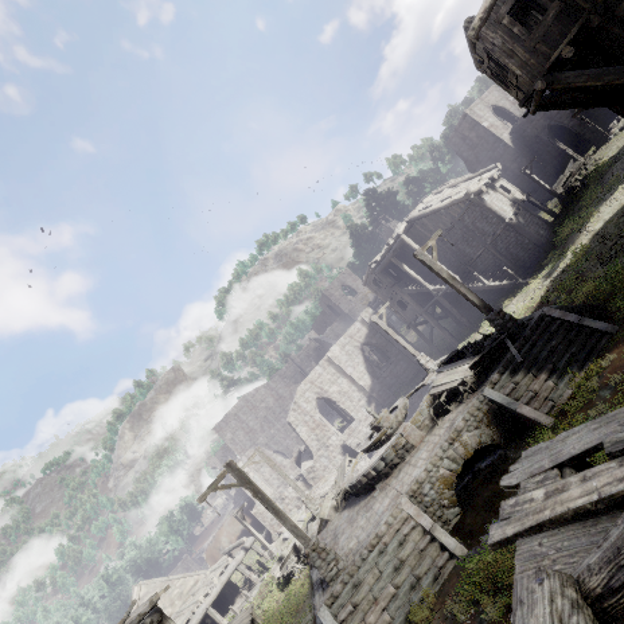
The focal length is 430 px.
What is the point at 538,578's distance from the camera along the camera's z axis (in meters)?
2.82

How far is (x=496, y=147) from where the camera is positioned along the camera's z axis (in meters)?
39.9

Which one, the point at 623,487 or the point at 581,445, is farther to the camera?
the point at 581,445

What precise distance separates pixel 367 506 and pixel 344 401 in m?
23.6

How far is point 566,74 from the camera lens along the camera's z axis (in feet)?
40.5

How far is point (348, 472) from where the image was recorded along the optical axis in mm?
19772

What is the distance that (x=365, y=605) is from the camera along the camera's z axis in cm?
1178

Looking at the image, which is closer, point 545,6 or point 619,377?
point 619,377

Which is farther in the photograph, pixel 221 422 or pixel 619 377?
pixel 221 422

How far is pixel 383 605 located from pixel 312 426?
27.6 metres

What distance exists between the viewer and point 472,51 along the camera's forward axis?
1500 cm

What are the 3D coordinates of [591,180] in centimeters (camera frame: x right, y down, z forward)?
(1977, -929, 2954)

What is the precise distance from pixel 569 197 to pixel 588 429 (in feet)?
108

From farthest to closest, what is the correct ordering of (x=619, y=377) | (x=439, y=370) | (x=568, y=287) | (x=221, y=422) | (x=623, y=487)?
(x=221, y=422) → (x=568, y=287) → (x=439, y=370) → (x=619, y=377) → (x=623, y=487)

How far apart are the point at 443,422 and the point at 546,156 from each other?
111ft

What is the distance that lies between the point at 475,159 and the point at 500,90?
23.4ft

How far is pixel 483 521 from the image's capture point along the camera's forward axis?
11621 mm

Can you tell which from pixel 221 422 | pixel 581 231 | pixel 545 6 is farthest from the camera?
pixel 221 422

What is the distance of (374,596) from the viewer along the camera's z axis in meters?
11.9

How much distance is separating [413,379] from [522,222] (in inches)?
669

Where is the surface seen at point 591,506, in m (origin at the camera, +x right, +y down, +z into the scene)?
(2.71, 1.87, 4.15)

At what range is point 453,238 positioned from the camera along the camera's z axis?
32661 mm

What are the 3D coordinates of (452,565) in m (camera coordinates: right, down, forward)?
(3.68, 6.55, 11.29)
